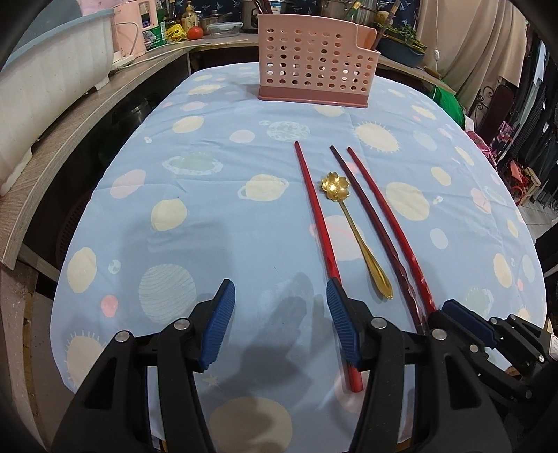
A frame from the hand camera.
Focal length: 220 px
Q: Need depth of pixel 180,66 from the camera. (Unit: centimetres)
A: 52.4
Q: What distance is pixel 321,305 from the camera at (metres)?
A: 0.138
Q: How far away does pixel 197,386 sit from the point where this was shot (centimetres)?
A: 10.3
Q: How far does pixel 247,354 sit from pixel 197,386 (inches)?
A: 1.7
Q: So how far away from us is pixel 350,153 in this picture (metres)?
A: 0.228
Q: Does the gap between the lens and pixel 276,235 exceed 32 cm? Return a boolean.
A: False
